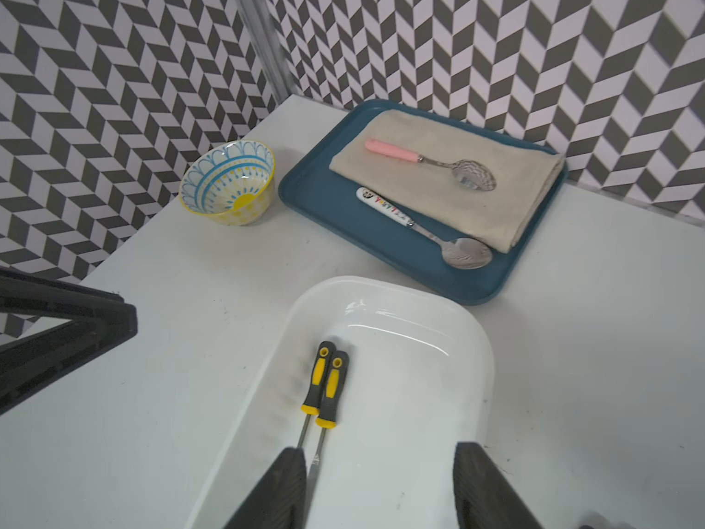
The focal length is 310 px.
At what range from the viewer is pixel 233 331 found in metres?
0.337

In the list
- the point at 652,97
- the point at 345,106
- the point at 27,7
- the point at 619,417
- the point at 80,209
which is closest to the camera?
the point at 619,417

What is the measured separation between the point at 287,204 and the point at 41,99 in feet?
0.992

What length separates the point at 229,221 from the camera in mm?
394

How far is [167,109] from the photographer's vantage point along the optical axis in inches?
18.75

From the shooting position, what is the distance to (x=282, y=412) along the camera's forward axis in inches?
10.53

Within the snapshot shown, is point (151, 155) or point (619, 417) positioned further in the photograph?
point (151, 155)

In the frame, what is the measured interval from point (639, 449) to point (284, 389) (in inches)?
11.06

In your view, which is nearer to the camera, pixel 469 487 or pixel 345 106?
pixel 469 487

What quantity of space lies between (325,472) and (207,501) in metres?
0.089

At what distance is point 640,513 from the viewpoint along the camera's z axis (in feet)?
0.682

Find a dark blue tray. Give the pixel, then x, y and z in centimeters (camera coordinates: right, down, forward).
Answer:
[326, 200], at (-3.3, -7.8, 41.0)

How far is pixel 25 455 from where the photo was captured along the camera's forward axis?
0.310m

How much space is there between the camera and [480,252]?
0.314 meters

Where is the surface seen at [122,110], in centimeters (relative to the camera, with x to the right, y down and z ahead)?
(-31.6, -19.6, 43.6)

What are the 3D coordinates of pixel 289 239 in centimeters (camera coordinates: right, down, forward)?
(-7.8, -2.9, 39.1)

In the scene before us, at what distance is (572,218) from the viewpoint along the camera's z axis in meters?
0.345

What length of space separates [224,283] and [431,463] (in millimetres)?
284
